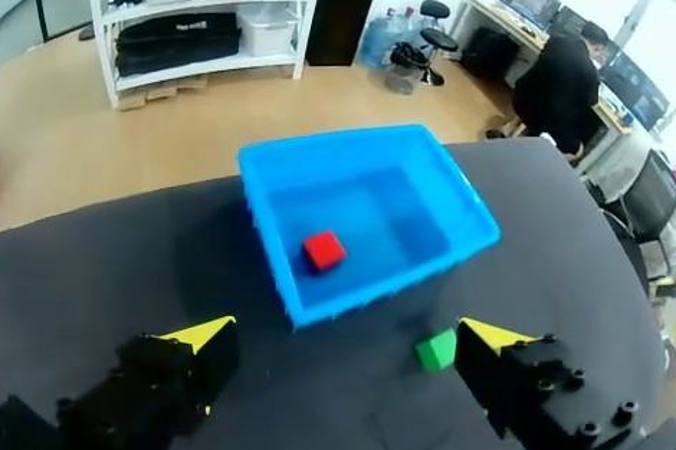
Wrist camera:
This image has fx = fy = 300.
To set a block down between the small red cube at <324, 252> and the green cube at <436, 352> in the image, which side of the small red cube at <324, 252> should it go on, right or left?
Right.

If someone looked at this image through the back of the sheet, on which side of the green cube at <436, 352> would they see the small red cube at <324, 252>, left or right?
Right.

A snug case is made for the blue plastic box at <387, 190> and another for the small red cube at <324, 252>. Which case should the gripper reach for to store the blue plastic box at <387, 190>, the smaller box or the bigger box?
The bigger box.

Holding which one near the lens would let the robot see less of the scene, the small red cube at <324, 252> or the blue plastic box at <387, 190>?
The blue plastic box.

